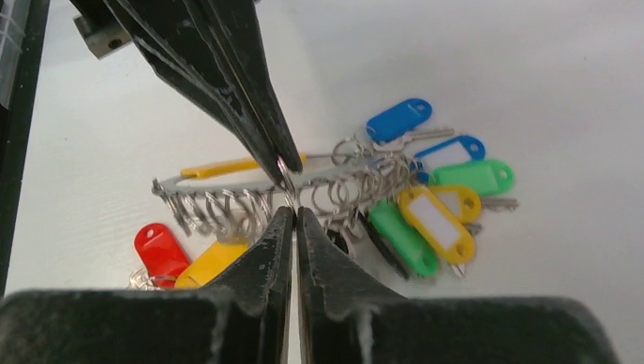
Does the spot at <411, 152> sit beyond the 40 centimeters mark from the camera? no
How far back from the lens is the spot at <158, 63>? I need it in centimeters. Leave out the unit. 16.4
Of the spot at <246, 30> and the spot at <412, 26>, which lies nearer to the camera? spot at <246, 30>
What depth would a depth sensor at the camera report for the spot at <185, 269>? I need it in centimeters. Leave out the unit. 22.6
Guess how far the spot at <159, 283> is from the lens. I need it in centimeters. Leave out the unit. 22.6
